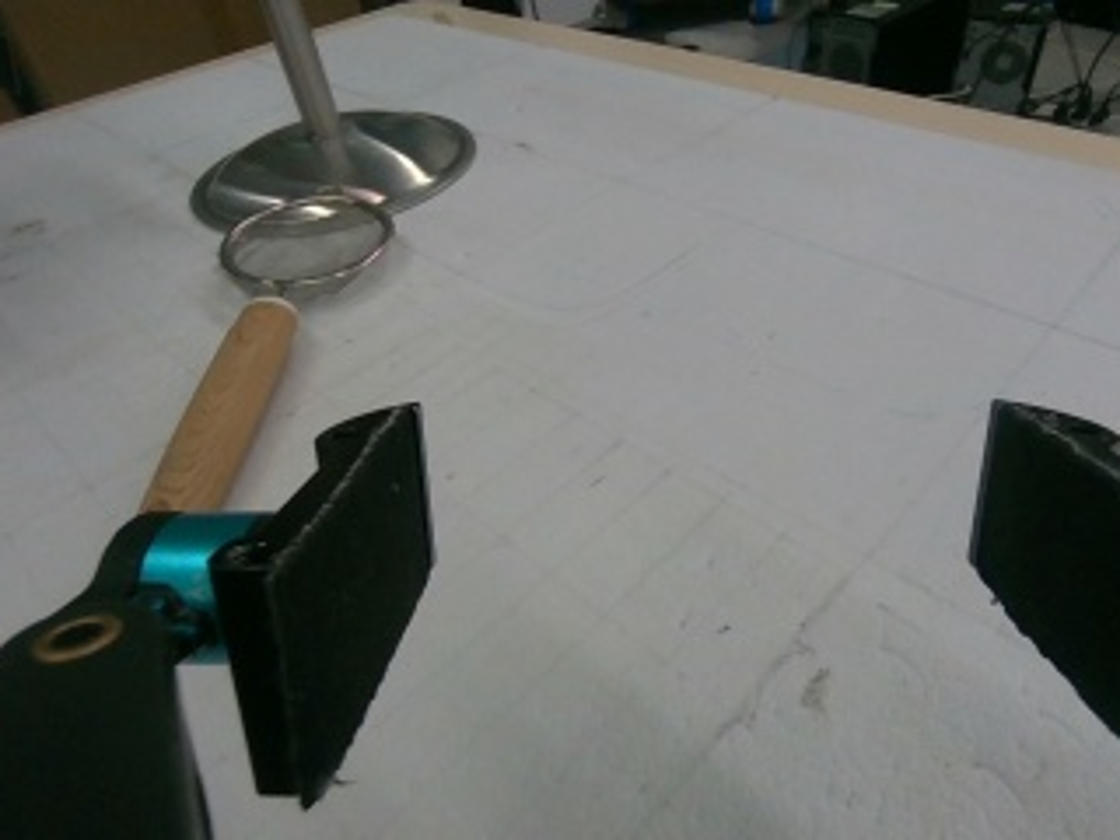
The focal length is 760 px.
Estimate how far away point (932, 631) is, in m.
0.176
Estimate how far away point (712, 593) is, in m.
0.189
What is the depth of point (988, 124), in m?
0.391
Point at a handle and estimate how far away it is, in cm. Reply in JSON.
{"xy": [208, 446], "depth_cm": 22.3}
